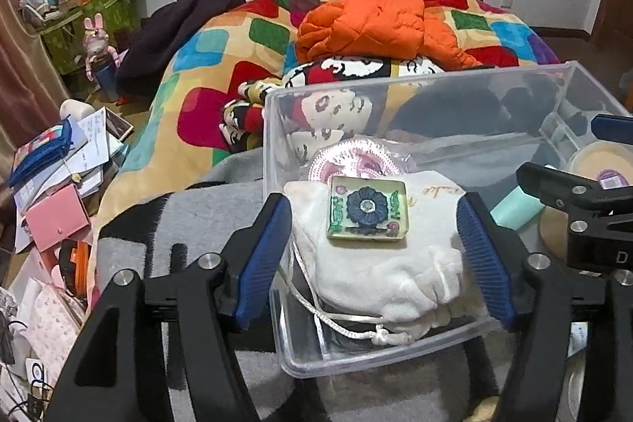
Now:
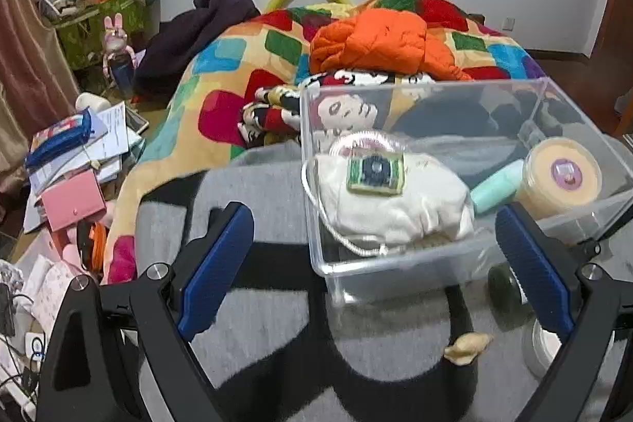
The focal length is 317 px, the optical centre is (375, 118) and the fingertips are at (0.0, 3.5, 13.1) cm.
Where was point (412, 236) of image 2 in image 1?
[422, 312]
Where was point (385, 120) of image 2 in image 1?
[380, 119]
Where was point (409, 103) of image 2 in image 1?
[408, 93]
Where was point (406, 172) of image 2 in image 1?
[410, 206]
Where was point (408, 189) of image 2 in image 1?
[414, 238]
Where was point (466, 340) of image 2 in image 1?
[489, 406]
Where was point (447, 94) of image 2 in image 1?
[452, 82]
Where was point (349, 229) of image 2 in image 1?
[332, 303]
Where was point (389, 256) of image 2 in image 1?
[389, 344]
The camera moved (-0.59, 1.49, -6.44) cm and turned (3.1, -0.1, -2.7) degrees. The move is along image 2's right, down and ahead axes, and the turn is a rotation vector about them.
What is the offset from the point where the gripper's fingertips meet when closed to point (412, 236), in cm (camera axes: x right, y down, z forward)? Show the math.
Same point in image 1: (422, 312)
Lens distortion: too large to triangulate
Depth by eye: about 16.3 cm
Right of the camera: about 2.0 cm
Down from the camera: about 6.5 cm
From the fingertips = (right, down, depth) - fingertips = (2.0, 6.5, 16.3) - (0.0, 3.5, 13.1) = (2.0, 3.0, 3.2) cm
Between the fingers? no
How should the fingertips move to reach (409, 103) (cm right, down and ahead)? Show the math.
Same point in image 1: (408, 93)
Lens distortion: small
Without the rotation = (408, 93) rotated by (-3.1, 0.1, 2.7) degrees = (409, 112)
Parallax in y = 112 - 103 = 9 px, too small to triangulate
Depth by eye: about 28.3 cm
Right of the camera = (x - centre x) * depth / focal length = (409 - 375) * 28.3 / 317 = 3.0 cm
Down from the camera = (y - centre y) * depth / focal length = (103 - 118) * 28.3 / 317 = -1.3 cm
From the fingertips = (right, down, depth) - fingertips = (3.0, -1.3, 28.3) - (0.0, 3.5, 13.1) = (3.0, -4.8, 15.2) cm
Between the fingers? no
